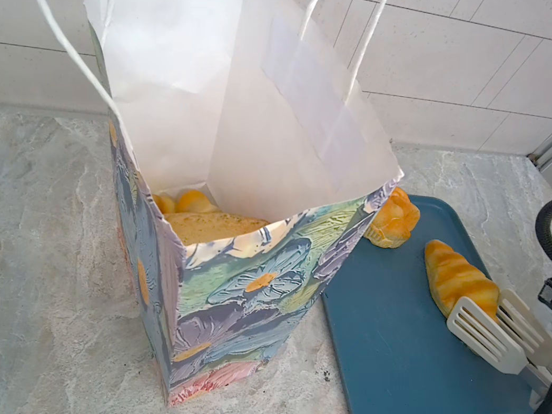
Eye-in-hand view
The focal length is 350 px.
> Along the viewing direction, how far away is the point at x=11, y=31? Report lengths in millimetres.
Approximately 458 millimetres.
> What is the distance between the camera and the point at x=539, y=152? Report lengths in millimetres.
The depth is 870 millimetres.
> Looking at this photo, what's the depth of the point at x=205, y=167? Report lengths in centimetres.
Maybe 42.2 centimetres.
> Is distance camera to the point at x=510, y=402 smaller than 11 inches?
no
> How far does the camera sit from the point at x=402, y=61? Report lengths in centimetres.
Looks like 62.9 centimetres.
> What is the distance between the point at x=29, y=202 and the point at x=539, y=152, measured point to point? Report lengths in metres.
About 0.998 metres, straight-line.
